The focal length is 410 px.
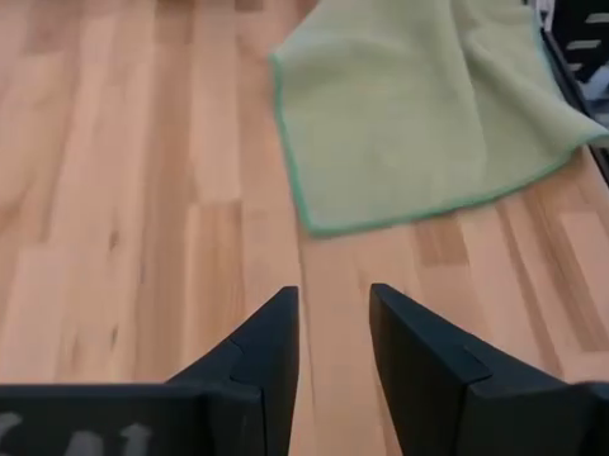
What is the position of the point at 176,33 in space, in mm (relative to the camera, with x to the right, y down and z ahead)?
(-135, -205, 429)

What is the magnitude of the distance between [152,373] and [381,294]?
0.767ft

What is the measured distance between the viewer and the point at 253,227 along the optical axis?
331mm

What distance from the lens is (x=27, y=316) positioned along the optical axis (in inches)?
11.48

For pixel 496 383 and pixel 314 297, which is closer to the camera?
pixel 496 383

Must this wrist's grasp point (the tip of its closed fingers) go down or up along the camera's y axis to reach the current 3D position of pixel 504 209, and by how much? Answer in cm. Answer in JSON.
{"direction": "up", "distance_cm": 3.5}

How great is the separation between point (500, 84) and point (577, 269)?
178mm

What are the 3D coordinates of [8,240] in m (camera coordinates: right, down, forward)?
(-0.235, 0.010, 0.318)

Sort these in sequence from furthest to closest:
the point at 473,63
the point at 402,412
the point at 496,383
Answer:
the point at 473,63, the point at 402,412, the point at 496,383

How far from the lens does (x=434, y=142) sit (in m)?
0.38

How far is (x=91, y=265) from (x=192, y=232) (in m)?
0.08

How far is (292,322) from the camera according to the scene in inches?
3.31

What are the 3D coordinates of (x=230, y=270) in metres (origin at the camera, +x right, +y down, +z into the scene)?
(-0.057, 0.033, 0.314)

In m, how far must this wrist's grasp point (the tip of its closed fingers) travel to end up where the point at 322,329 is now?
0.19

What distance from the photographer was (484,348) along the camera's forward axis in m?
0.07

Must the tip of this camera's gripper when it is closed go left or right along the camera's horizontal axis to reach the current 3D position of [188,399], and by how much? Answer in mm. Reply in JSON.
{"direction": "left", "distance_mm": 17}

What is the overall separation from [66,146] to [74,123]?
2.6cm

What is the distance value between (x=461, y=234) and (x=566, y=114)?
0.14m

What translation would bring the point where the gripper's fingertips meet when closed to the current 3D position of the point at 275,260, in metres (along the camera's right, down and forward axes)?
(-0.030, 0.005, 0.209)

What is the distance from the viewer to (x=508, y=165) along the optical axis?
36.5 centimetres

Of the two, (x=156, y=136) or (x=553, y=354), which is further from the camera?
(x=156, y=136)

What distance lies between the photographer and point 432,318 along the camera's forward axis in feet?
0.28

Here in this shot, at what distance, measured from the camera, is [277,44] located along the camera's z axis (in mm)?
427

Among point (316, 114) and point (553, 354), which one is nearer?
point (553, 354)

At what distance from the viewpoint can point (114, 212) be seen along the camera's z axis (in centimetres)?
33.2

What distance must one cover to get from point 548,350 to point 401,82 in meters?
0.27

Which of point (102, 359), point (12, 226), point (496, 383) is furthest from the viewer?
point (12, 226)
